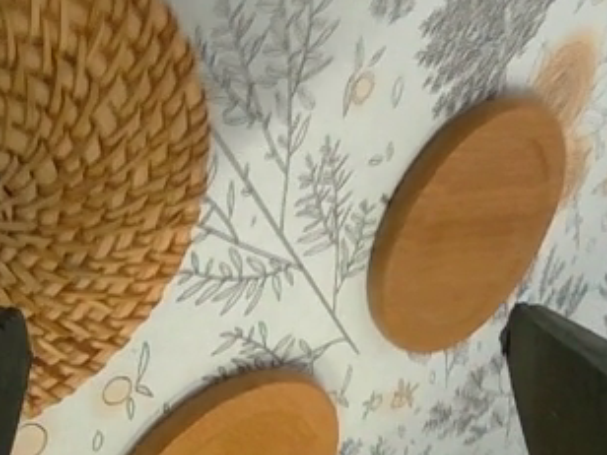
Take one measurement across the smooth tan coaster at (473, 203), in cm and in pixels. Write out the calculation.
Real size ≈ 8.7 cm
Opposite edges: (399, 345), (533, 100)
Size in the image = √((533 - 399)² + (345 - 100)²) = 279 px
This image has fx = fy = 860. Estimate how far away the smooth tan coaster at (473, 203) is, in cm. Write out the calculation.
Depth = focal length × real size / size in the image = 860 × 8.7 / 279 = 26.8 cm
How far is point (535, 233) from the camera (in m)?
0.300
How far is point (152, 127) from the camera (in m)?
0.170
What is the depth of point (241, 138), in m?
0.196
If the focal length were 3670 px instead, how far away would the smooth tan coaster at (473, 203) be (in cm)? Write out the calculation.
Depth = focal length × real size / size in the image = 3670 × 8.7 / 279 = 114.4 cm
